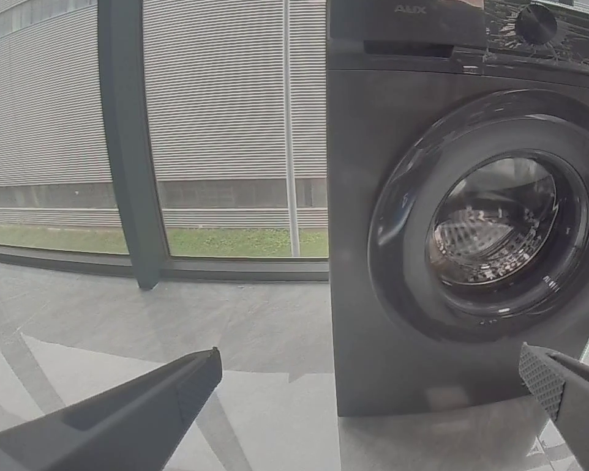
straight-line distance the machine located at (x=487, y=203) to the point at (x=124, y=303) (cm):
122
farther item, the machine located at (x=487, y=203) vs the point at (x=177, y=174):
point at (x=177, y=174)
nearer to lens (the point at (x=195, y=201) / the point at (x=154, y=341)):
point at (x=154, y=341)
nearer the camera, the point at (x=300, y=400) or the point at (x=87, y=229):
point at (x=300, y=400)
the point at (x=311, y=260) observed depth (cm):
125
